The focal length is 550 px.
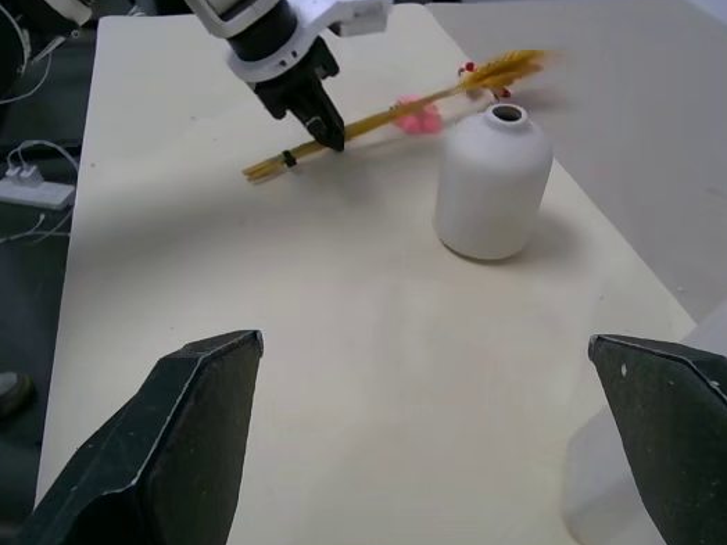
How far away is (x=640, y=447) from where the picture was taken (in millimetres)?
85

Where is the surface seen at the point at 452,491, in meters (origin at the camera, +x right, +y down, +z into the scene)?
(0.044, 0.108, 0.263)

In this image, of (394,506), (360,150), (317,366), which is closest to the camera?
(394,506)

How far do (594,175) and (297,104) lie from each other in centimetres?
25.1

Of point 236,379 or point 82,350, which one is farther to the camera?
point 82,350

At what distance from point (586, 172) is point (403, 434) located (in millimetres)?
296

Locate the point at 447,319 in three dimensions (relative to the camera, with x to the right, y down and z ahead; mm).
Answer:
(53, 30, 342)

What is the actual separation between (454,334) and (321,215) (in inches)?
5.42

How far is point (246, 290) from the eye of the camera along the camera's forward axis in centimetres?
35.2

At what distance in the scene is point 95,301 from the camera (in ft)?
1.12

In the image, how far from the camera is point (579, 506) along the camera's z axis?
242 mm

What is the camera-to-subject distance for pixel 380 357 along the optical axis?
0.32 metres

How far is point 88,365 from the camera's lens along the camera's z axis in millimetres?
308

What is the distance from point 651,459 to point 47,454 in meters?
0.28

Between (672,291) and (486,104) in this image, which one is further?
(486,104)

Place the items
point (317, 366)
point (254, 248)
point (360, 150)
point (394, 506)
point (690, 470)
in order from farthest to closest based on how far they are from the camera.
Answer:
point (360, 150) > point (254, 248) > point (317, 366) > point (394, 506) > point (690, 470)

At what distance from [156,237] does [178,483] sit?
1.126 feet

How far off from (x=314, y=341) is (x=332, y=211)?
4.77 inches

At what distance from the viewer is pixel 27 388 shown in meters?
1.12

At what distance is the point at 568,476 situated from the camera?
26.1 cm

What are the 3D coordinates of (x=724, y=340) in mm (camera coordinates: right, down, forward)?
(116, 22, 171)

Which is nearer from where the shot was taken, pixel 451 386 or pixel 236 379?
pixel 236 379

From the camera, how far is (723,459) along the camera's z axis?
0.216 feet
